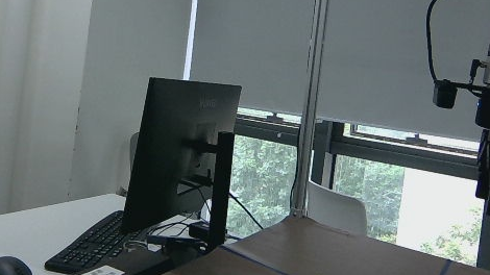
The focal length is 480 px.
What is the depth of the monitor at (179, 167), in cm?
110.9
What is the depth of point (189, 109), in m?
1.101
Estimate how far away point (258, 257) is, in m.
0.993
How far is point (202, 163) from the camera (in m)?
1.208
